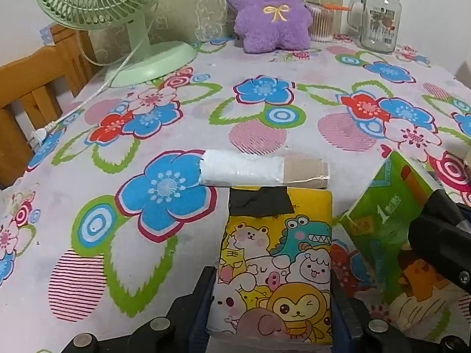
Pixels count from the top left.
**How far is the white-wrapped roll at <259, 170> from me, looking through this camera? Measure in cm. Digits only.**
19.4

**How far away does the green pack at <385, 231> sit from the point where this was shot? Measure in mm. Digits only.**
119

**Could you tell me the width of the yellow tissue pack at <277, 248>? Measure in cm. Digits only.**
4.5

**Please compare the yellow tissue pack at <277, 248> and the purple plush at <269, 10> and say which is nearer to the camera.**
yellow tissue pack

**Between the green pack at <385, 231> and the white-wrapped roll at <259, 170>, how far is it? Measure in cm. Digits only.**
10.4

